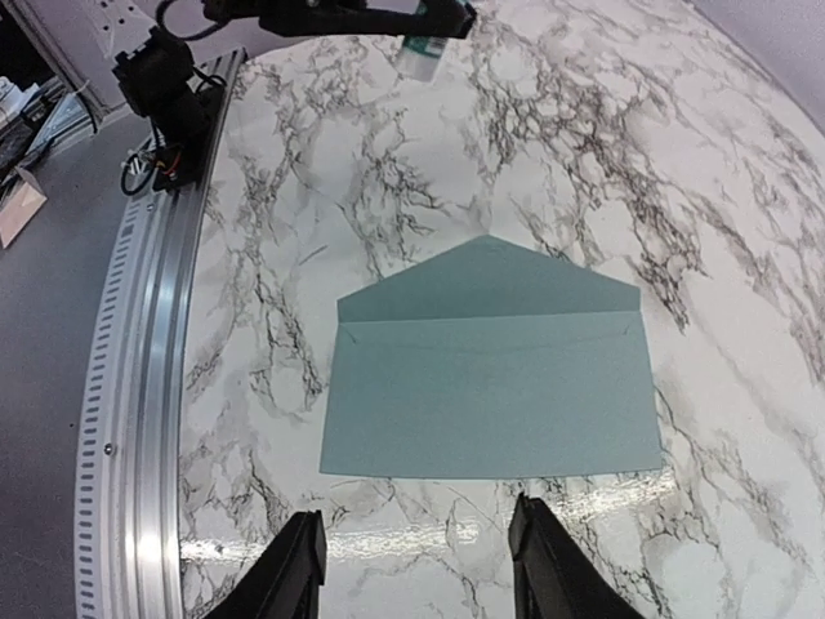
The gap from the gripper tips to the envelope located at <494, 361> is around 20.6 cm.
